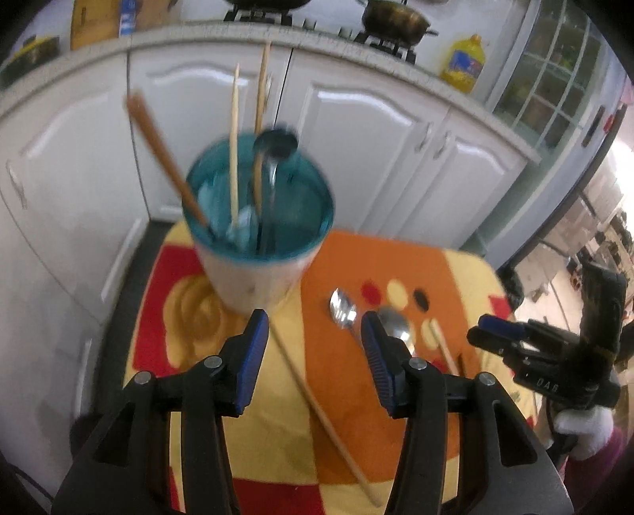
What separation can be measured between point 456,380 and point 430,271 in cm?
31.5

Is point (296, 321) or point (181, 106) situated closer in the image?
point (296, 321)

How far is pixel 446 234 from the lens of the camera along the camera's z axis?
0.931 metres

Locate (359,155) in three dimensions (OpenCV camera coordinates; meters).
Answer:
(0.132, -0.299, 0.649)

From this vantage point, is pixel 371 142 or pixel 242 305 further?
pixel 371 142

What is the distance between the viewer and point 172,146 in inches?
23.05

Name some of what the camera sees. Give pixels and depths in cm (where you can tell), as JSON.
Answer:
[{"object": "yellow oil bottle", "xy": [464, 63]}, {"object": "floral cup", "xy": [254, 277], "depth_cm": 17.0}, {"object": "loose chopstick", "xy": [322, 416], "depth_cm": 19.6}]

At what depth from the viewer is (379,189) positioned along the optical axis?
2.466 feet

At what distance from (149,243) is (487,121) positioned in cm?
123.2

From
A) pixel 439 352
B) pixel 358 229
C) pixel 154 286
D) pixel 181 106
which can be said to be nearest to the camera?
pixel 154 286

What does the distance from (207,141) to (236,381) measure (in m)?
0.699

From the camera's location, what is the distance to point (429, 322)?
11.67 inches

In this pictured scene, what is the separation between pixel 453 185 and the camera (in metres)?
0.721

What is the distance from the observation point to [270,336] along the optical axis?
0.784 ft

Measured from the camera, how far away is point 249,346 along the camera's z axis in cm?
9.0

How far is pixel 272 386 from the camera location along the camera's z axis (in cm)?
20.7

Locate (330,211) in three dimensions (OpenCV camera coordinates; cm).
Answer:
(1.4, -3.9, 19.4)

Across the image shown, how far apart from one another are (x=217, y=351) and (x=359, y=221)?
2.442ft
